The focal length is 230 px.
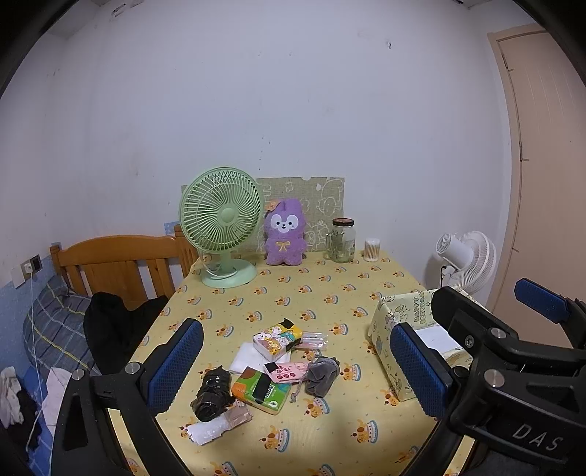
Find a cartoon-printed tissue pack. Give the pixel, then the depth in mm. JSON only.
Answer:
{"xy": [278, 339], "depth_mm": 345}

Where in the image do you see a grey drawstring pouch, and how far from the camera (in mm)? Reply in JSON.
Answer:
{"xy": [321, 375], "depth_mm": 278}

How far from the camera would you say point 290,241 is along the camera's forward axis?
72.0 cm

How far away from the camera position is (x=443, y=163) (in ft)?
2.515

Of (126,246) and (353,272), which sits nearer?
(353,272)

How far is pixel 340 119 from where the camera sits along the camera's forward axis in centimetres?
68.8

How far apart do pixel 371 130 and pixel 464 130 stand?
0.524 meters

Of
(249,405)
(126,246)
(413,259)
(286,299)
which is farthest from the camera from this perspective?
(413,259)

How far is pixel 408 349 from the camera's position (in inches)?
3.48

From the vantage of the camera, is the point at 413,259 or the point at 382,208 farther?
the point at 413,259

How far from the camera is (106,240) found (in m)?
0.715

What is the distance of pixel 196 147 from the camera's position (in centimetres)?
67.4

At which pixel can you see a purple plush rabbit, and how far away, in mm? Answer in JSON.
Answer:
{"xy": [285, 233], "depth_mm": 716}

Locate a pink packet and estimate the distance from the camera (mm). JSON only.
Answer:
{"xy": [289, 372], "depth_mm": 306}

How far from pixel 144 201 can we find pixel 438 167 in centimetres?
121.0

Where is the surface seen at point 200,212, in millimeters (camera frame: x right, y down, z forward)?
(-219, -100, 478)

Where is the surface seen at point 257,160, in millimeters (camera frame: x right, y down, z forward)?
(-131, -329, 720)

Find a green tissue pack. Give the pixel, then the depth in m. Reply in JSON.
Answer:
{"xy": [261, 390], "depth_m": 0.270}

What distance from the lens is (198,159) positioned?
0.690m

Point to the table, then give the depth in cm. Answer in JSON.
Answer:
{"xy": [330, 293], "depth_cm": 57.0}

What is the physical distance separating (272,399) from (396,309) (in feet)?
0.829

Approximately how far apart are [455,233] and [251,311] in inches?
38.82

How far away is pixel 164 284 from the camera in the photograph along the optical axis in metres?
0.816
